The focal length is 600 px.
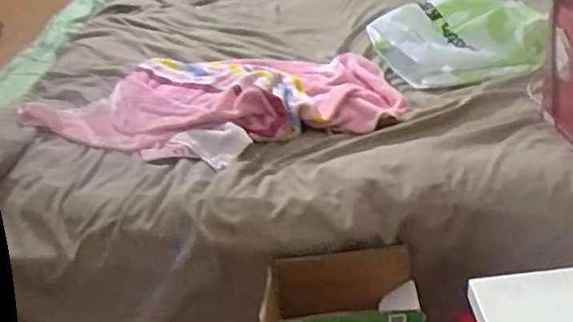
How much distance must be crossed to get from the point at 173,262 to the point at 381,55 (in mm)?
605

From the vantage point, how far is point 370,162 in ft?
2.795

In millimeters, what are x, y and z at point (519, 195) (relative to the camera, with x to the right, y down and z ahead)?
(300, 44, 775)

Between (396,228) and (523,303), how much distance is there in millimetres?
282

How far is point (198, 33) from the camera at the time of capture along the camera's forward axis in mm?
1483

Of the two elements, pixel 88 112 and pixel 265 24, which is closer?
pixel 88 112

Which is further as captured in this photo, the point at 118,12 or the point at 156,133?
the point at 118,12

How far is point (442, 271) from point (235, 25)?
3.087 ft

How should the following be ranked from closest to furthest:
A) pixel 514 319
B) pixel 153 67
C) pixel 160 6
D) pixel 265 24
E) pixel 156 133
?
pixel 514 319, pixel 156 133, pixel 153 67, pixel 265 24, pixel 160 6

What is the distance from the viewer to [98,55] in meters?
1.417

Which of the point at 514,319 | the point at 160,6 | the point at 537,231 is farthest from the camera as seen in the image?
the point at 160,6

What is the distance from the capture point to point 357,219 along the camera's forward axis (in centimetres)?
79.2

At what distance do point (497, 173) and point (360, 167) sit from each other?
18.1cm

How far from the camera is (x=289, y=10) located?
63.18 inches

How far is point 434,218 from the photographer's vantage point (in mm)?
778

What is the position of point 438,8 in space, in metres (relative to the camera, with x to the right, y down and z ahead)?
(0.307, -0.307, 1.215)

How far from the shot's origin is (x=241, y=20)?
59.61 inches

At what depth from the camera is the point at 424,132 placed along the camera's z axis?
3.016ft

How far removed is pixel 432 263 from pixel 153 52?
869 mm

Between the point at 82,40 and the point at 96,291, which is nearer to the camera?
the point at 96,291

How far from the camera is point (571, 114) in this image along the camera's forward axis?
861mm

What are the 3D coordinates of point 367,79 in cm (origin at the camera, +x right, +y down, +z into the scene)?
(14.6, -14.6, 108.3)

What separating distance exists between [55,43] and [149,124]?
690mm
